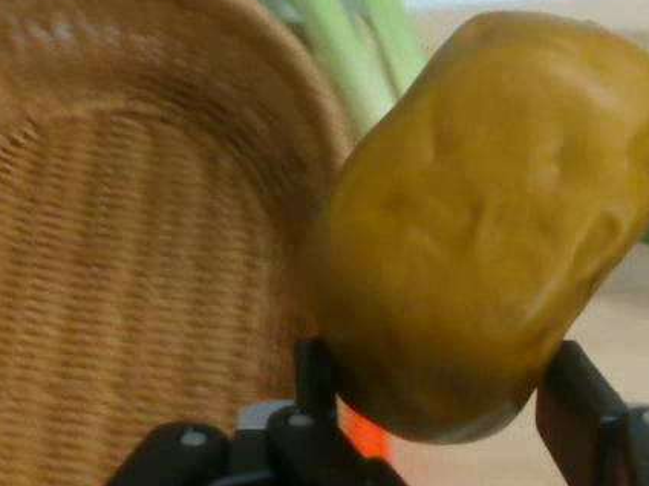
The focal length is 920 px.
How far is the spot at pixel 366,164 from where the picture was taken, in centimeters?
16.0 centimeters
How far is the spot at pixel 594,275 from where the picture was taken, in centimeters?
14.9 centimeters
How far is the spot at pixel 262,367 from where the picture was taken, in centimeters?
40.3 centimeters
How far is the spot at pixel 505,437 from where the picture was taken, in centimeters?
38.8 centimeters
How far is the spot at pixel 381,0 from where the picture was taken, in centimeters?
40.9 centimeters
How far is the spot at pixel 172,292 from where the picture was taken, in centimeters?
41.9 centimeters
